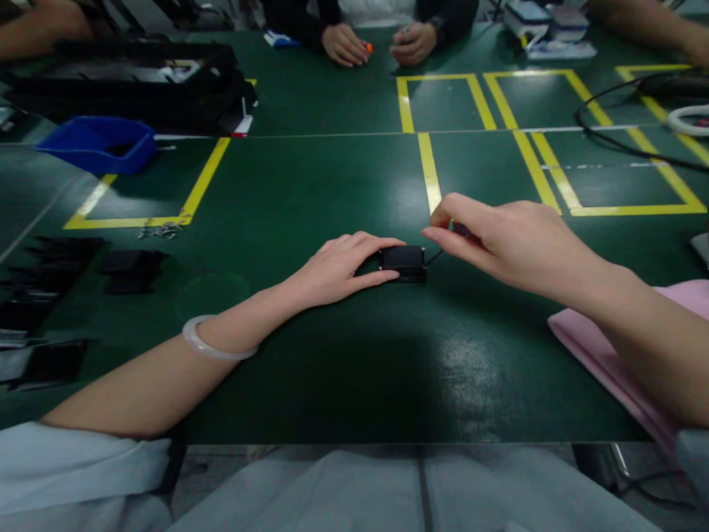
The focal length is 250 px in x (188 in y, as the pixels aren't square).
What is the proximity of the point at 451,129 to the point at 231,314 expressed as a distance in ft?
1.800

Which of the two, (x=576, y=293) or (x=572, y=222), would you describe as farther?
(x=572, y=222)

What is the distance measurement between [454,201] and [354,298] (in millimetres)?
185

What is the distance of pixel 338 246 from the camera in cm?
28.9

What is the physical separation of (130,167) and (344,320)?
0.511 m

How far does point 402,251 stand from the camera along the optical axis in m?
0.288

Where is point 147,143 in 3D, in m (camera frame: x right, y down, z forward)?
(-0.346, -0.276, 0.494)

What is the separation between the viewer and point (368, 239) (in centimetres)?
29.0

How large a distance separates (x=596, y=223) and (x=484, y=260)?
0.303m

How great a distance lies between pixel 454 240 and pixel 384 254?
127 millimetres

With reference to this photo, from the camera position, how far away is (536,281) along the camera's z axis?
0.472 ft

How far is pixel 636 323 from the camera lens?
0.435 feet

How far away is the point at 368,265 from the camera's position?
32.2cm

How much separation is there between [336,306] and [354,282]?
0.046 m

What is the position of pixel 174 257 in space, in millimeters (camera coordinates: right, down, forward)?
(-240, -14, 378)

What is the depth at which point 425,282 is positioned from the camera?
0.989ft

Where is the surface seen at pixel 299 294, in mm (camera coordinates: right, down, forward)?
(-54, 38, 259)

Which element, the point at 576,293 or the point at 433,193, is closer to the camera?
the point at 576,293

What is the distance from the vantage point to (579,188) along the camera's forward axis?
354 mm

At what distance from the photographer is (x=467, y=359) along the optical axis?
0.255 metres
